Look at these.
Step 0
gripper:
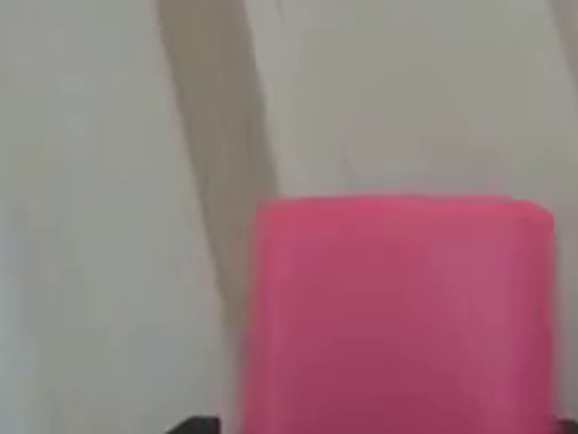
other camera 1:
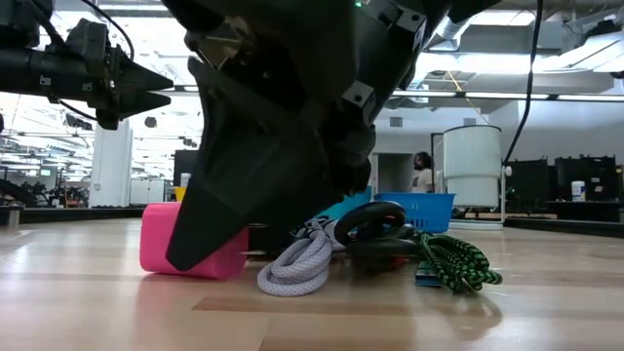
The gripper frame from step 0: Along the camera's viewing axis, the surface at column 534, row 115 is 4.7 inches out.
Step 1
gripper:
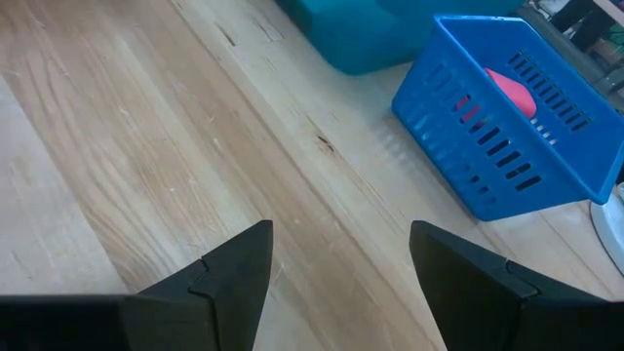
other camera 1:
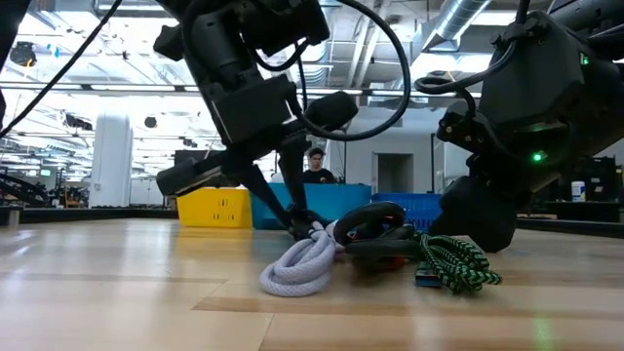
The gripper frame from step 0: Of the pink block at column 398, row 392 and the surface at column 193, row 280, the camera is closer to the pink block at column 398, row 392.
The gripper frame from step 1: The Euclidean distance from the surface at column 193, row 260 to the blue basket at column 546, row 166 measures 5.9 inches.
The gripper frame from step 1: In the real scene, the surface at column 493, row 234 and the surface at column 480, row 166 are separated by 1.8 inches, point to point.
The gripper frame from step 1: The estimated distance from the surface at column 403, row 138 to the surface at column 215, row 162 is 4.6 inches.
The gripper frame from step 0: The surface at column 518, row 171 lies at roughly 4.6 inches from the camera.
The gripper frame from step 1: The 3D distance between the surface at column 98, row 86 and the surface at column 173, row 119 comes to 1.1 inches.
